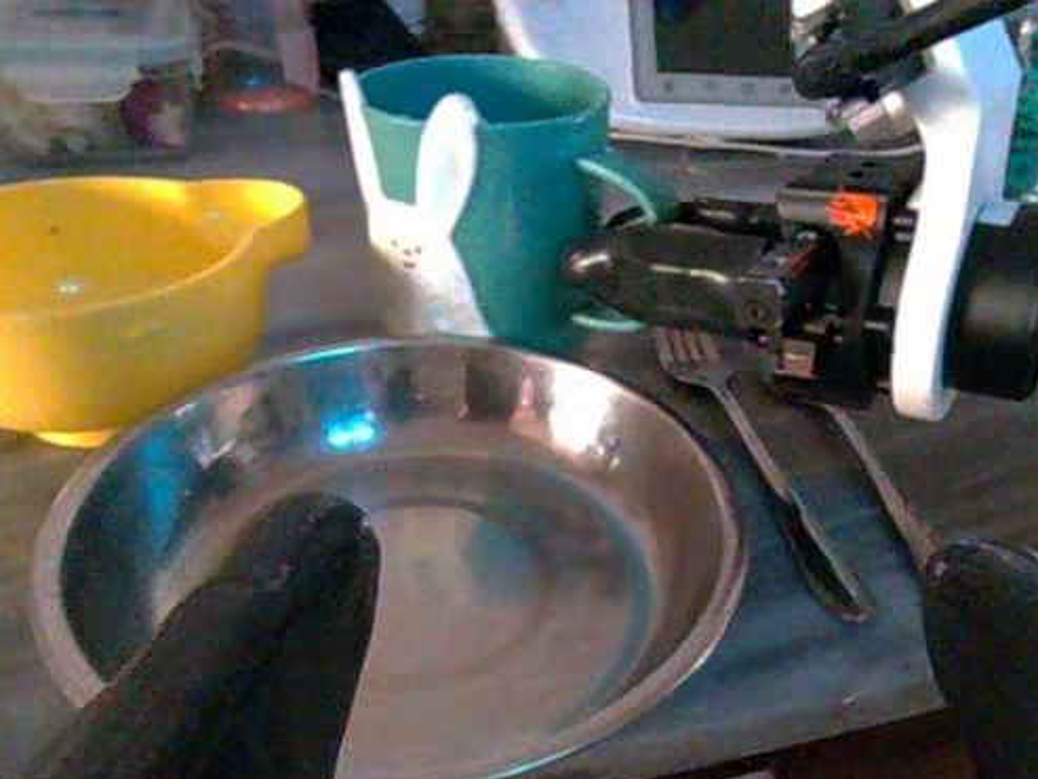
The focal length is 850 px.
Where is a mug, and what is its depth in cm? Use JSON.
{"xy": [485, 156], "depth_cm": 23.2}
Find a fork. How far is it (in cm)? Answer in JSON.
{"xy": [689, 356], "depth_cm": 31.4}
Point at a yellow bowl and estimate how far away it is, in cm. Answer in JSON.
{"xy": [91, 346], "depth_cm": 22.1}
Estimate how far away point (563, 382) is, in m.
0.257
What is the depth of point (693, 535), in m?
0.216
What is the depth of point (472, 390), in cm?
26.2
